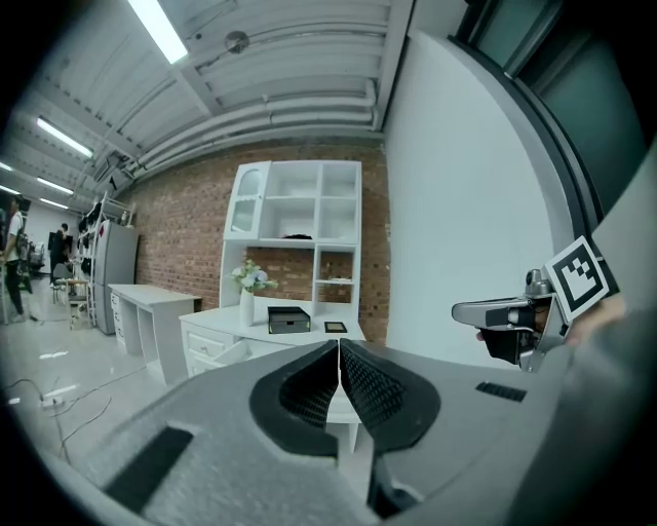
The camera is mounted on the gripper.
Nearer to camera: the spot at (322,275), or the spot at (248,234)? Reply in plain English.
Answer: The spot at (248,234) sits closer.
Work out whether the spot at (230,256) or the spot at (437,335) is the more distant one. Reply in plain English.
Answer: The spot at (230,256).
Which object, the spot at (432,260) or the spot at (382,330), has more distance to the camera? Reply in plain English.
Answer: The spot at (382,330) is the more distant one.
